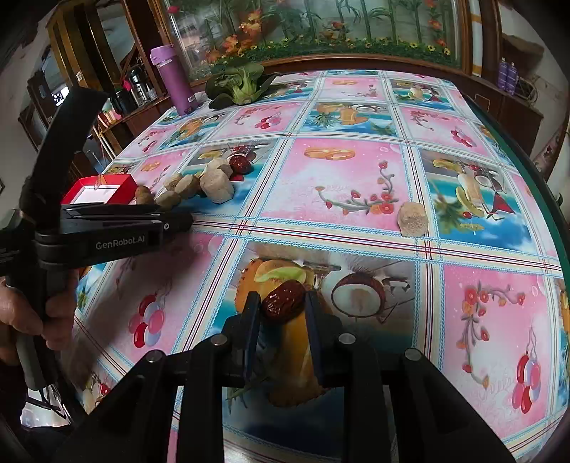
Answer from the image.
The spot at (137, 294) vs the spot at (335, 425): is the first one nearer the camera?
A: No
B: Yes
A
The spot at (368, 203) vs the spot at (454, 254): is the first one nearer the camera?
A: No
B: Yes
A
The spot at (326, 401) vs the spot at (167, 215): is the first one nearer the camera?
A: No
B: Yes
B
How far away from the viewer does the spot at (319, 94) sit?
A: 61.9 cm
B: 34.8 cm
B
